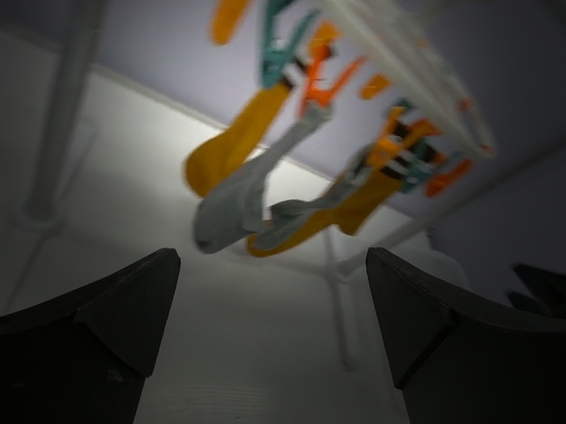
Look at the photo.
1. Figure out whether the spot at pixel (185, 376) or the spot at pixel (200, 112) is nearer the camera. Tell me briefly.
The spot at pixel (185, 376) is nearer the lens.
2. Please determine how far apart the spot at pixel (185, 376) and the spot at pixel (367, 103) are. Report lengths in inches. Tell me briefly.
I'd say 24in.
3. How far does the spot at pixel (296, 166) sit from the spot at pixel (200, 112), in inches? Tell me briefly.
10in or so.
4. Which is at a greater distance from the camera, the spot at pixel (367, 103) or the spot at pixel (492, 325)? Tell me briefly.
The spot at pixel (367, 103) lies farther out.
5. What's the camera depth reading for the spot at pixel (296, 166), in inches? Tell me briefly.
The camera is 32in from the spot at pixel (296, 166).
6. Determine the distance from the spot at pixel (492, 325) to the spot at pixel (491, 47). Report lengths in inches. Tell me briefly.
About 28in.
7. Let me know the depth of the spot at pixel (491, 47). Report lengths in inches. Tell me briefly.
Estimated at 24in.
